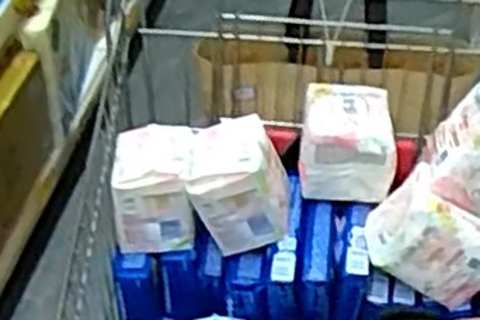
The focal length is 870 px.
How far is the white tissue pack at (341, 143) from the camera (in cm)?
100.9
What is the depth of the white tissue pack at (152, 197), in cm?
101.8
